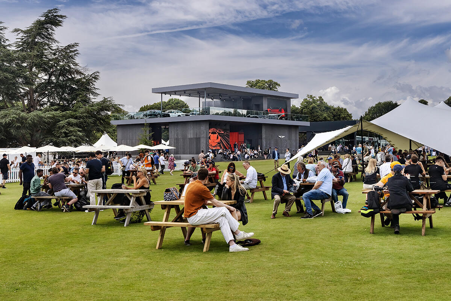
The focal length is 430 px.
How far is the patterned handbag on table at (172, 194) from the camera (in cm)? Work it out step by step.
Edges: (163, 194), (179, 194)
Real span ~ 31.7 cm
Span in the image = 179 - 163 = 16 px
Distance = focal length * real span / span in the image = 430 * 31.7 / 16 = 851.9 cm
